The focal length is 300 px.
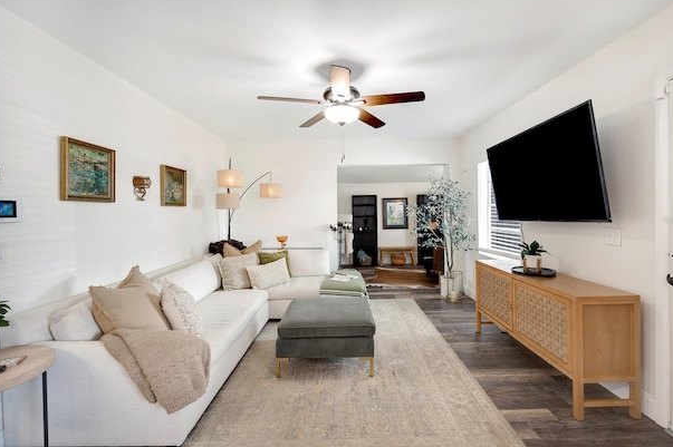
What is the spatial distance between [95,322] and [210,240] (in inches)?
110

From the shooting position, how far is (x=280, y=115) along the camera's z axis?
3.80m

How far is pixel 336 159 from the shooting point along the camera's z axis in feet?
16.8

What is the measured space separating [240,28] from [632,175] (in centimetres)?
286

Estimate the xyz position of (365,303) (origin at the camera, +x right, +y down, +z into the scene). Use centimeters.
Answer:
(30, 80, 305)

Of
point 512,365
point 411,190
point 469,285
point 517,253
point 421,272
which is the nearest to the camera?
point 512,365

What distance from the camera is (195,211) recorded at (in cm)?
426

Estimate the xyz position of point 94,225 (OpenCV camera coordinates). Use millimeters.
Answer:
(-1942, 15, 2510)

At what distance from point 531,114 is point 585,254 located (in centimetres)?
155

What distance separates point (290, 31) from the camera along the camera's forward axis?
204 centimetres

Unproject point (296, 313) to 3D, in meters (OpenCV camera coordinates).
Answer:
(-0.36, 0.81, 2.78)

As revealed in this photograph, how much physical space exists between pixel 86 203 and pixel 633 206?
404cm

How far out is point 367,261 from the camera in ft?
28.2

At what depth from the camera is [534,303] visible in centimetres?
237

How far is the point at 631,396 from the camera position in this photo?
200 cm

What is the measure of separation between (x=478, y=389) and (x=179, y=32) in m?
3.34

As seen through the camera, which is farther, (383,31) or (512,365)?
(512,365)

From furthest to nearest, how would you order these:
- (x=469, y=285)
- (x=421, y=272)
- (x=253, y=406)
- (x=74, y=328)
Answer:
(x=421, y=272)
(x=469, y=285)
(x=253, y=406)
(x=74, y=328)

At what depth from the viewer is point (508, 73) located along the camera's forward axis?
2646 millimetres

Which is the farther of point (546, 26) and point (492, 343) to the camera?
point (492, 343)

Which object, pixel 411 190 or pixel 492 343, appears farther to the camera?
pixel 411 190

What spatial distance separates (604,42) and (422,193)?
648 centimetres

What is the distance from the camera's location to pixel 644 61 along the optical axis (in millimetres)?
1950
